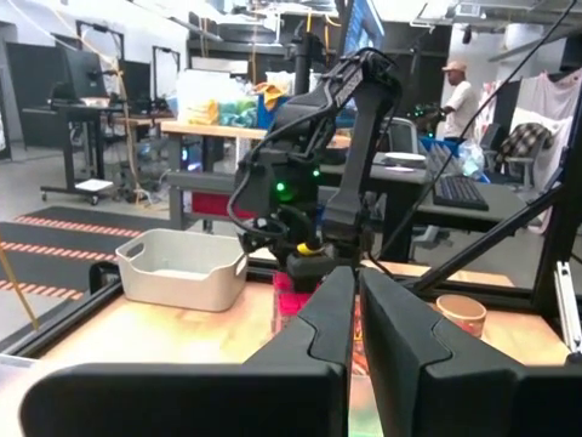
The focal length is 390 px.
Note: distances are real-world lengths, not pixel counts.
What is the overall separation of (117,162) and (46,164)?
154.0cm

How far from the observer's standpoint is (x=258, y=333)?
58.1 centimetres

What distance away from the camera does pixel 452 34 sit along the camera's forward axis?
4604 millimetres

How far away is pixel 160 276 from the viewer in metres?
0.624

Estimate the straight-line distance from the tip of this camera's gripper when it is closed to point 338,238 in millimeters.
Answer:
575

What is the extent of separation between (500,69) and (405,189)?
175.53 inches

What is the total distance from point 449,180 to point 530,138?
3.138 m

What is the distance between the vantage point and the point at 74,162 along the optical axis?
4.449m

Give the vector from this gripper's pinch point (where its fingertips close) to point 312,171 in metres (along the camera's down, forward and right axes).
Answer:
(-0.080, 0.399, 0.010)

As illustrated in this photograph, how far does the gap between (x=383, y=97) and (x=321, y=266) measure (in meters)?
0.337

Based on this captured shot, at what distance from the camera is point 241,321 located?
613 mm

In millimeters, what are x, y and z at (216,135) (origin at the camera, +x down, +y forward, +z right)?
(-474, 2289, -422)

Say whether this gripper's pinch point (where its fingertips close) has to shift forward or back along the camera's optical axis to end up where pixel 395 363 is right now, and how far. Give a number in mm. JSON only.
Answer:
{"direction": "back", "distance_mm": 36}

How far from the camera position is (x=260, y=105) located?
238.0 cm

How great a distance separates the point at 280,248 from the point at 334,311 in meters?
0.438

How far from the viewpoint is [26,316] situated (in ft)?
7.020

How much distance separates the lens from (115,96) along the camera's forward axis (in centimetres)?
401.0

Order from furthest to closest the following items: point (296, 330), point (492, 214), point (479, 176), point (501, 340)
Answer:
point (479, 176) → point (492, 214) → point (501, 340) → point (296, 330)

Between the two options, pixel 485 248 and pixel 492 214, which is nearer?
pixel 485 248

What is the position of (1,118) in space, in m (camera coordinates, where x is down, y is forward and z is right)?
(-1.336, 5.513, -3.853)

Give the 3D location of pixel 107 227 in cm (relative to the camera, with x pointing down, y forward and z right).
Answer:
(7.9, 346.8, -156.3)

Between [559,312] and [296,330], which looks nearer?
[296,330]

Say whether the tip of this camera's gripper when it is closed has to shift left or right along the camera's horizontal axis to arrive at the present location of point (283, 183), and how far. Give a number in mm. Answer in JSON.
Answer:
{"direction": "left", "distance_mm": 27}

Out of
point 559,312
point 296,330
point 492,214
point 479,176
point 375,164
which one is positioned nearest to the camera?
point 296,330

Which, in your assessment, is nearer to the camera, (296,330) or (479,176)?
(296,330)

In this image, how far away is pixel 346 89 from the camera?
56.8 cm

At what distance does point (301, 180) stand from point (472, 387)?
0.459m
